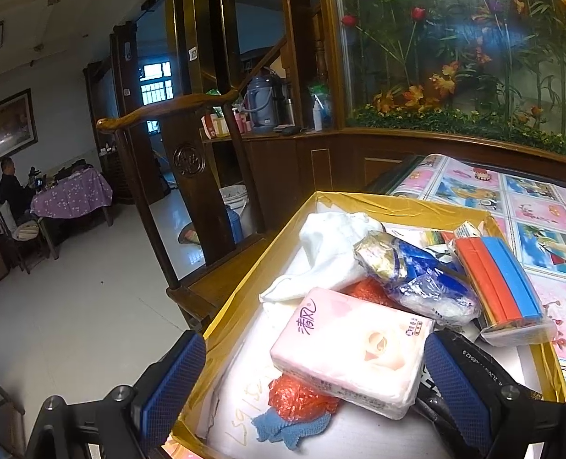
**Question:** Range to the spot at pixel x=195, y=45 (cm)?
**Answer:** 171.8

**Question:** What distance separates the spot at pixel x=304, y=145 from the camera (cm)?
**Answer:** 151.7

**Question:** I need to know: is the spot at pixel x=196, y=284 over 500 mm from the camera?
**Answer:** Yes

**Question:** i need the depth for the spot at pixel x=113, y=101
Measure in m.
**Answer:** 3.260

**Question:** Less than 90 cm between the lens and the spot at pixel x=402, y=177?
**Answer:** Yes

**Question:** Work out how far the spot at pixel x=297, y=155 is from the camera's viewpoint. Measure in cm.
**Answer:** 153.7

